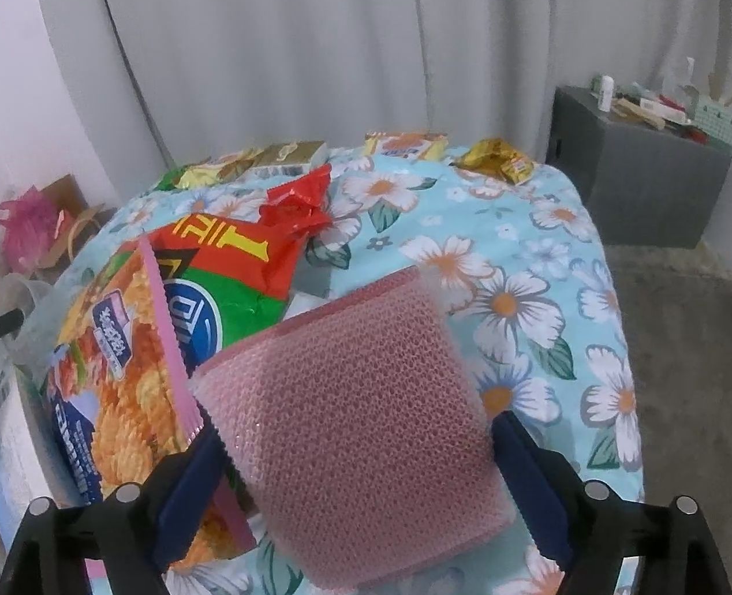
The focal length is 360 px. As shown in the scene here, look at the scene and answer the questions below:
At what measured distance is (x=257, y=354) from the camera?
0.311ft

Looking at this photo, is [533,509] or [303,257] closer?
[533,509]

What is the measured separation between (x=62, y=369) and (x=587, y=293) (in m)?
0.34

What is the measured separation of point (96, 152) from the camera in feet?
2.70

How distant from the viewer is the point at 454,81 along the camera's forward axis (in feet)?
2.66

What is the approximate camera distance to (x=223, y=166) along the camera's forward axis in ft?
1.27

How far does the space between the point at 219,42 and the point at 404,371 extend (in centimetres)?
111.5

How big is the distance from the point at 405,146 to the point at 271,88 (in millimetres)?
764

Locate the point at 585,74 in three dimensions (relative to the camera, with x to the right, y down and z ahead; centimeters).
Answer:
(68.1, -71.7, 79.3)

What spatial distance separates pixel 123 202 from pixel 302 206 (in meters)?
1.11

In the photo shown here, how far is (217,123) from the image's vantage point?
97.2 centimetres

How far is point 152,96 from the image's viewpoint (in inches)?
35.79

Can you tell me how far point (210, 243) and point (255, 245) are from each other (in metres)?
0.02

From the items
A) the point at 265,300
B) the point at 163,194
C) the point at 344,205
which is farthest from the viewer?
the point at 163,194

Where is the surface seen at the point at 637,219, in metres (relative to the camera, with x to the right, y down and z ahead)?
(0.793, -0.248, 0.804)

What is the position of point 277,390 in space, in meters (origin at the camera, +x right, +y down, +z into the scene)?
(-0.024, 0.025, 0.094)

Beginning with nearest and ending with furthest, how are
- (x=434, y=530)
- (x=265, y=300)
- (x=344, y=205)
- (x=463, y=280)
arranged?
(x=434, y=530)
(x=265, y=300)
(x=463, y=280)
(x=344, y=205)

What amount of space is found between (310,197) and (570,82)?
3.547 ft

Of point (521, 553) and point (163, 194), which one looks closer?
point (521, 553)

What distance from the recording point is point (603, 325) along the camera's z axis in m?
0.18

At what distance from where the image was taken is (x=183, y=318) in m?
0.13

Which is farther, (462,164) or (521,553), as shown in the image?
(462,164)

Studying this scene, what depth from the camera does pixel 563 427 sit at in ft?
0.48
